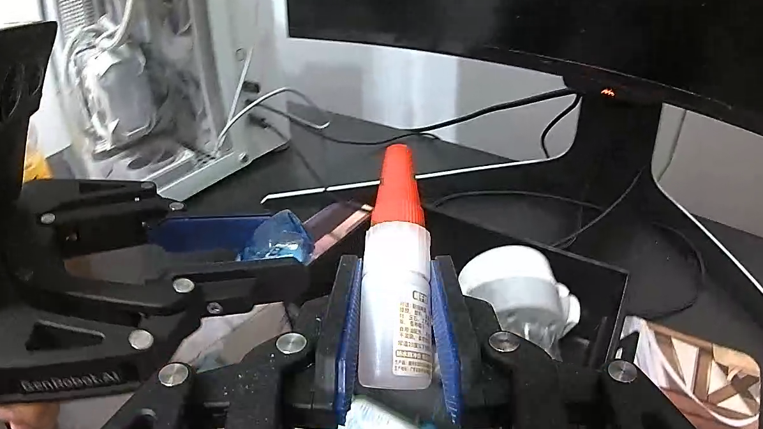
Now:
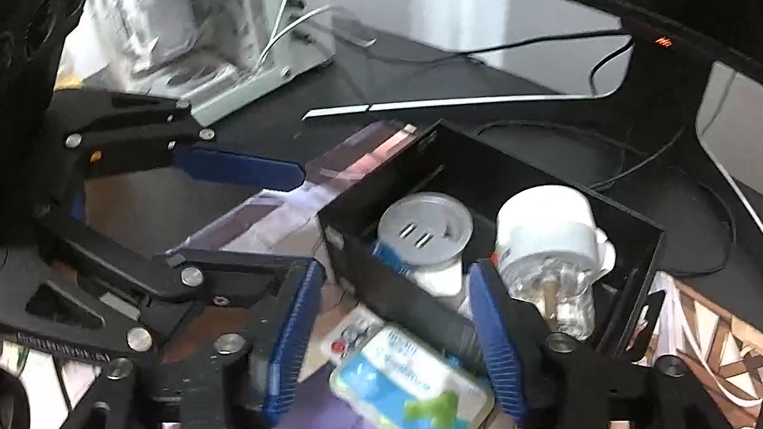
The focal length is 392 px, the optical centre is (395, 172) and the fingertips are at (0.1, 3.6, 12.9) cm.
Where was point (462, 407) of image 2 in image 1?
out of view
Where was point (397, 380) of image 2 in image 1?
out of view
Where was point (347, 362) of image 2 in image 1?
out of view
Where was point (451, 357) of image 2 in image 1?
[426, 424]
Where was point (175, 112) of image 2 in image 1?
[141, 193]
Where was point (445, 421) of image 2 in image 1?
out of view
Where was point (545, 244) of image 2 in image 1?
[506, 302]
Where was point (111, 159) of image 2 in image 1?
[86, 237]
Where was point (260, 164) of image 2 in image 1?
[235, 223]
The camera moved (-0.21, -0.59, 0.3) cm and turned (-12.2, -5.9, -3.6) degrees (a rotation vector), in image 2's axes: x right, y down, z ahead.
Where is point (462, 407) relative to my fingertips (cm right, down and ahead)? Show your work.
Match in image 1: out of view, so can't triangulate
Depth ≈ 17.1 cm
Right of the camera ≈ 3.4 cm
Down from the camera ≈ 11.9 cm
Offset = (right, down, depth) - fingertips = (3.4, 11.9, 17.1) - (0.1, 3.6, 12.9) = (3.3, 8.3, 4.2) cm
Is that point where the fingertips would close? no
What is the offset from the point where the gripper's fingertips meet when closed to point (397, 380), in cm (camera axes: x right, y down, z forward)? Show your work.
Match in image 1: out of view, so can't triangulate
Depth ≈ 18.4 cm
Right of the camera ≈ 0.1 cm
Down from the camera ≈ 10.9 cm
Offset = (right, down, depth) - fingertips = (0.1, 10.9, 18.4) - (0.1, 3.6, 12.9) = (0.0, 7.3, 5.5) cm
Is that point where the fingertips would close? no
